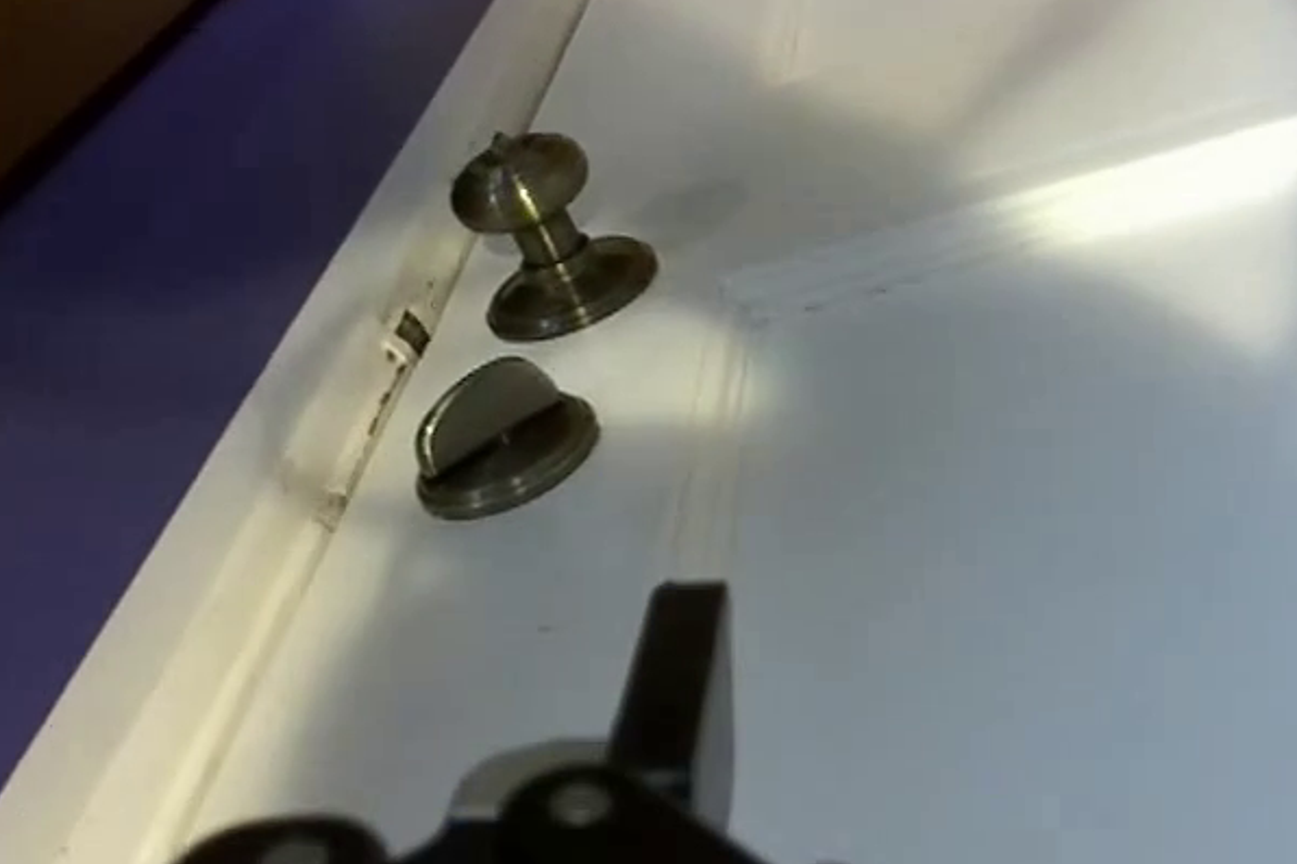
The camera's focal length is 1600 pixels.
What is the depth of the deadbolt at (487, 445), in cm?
51.8
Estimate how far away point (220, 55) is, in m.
1.140
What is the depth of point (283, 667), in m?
0.471
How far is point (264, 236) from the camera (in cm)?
78.7
